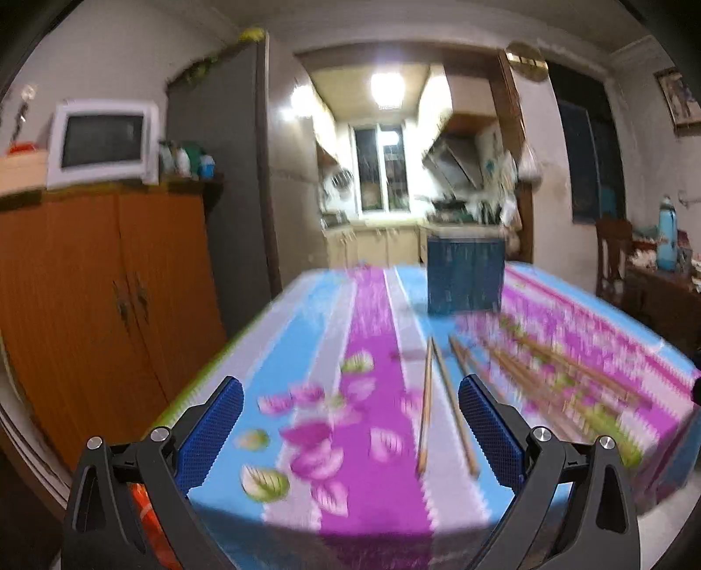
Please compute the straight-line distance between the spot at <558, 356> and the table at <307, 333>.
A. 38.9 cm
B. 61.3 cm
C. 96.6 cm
A.
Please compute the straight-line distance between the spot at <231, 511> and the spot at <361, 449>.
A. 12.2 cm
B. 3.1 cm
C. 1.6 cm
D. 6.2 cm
A.
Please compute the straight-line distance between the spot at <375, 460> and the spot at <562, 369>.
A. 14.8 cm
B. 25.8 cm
B.
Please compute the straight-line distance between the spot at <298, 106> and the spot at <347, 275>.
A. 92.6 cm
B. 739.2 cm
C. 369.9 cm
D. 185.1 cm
A.
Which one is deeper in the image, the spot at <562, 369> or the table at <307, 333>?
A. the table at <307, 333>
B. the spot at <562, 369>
A.
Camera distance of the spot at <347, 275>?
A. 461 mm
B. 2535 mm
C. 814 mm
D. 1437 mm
C.
